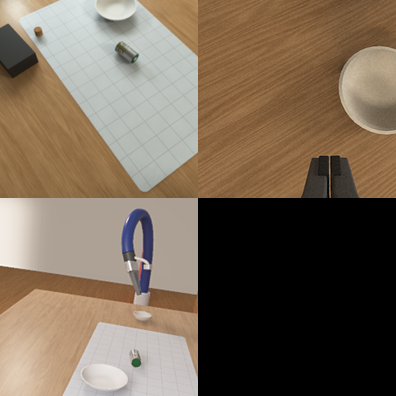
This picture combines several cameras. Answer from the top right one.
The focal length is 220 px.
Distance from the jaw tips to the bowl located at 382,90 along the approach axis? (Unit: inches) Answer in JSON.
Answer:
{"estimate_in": 4.8}
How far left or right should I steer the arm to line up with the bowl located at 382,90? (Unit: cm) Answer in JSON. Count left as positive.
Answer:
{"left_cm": -5.6}
